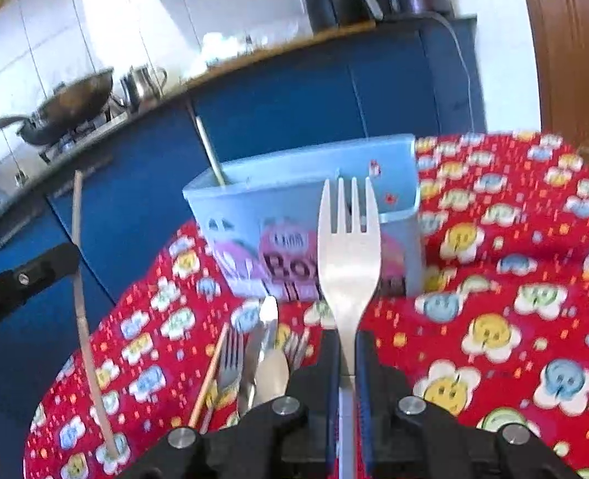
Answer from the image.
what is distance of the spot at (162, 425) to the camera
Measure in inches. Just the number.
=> 9
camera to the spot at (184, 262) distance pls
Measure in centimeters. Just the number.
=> 42
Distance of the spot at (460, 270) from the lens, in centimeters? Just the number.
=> 27
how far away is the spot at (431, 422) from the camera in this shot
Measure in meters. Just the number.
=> 0.07
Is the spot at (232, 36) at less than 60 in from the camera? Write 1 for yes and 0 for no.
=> 1
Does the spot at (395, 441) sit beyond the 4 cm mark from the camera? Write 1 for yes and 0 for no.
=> 1
